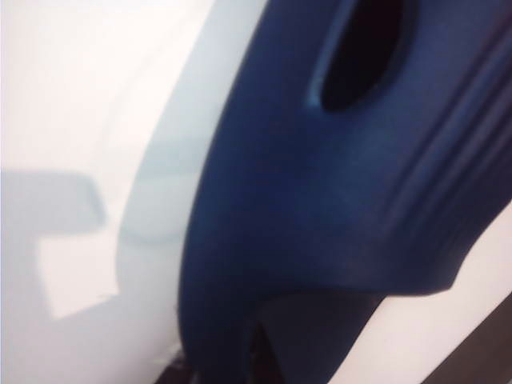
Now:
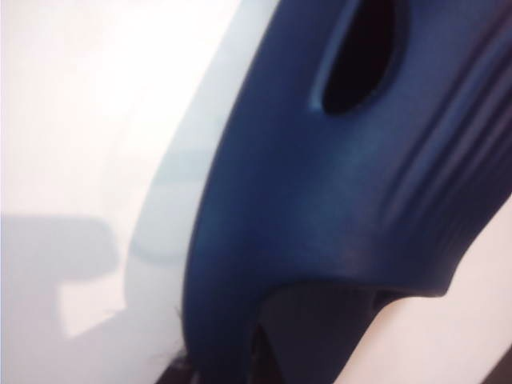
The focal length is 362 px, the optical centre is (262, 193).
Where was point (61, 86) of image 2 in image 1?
out of view
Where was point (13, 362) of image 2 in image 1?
out of view
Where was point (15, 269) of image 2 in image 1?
out of view
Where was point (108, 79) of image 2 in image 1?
out of view
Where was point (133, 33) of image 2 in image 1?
out of view
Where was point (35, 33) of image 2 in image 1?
out of view
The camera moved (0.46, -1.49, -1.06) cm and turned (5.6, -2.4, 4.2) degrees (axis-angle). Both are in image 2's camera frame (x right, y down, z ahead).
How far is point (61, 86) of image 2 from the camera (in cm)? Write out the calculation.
Same point in image 1: out of view, so can't triangulate
Estimated depth ≈ 16.3 cm
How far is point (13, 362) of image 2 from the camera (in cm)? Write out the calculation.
Same point in image 1: out of view, so can't triangulate
Estimated depth ≈ 15.6 cm
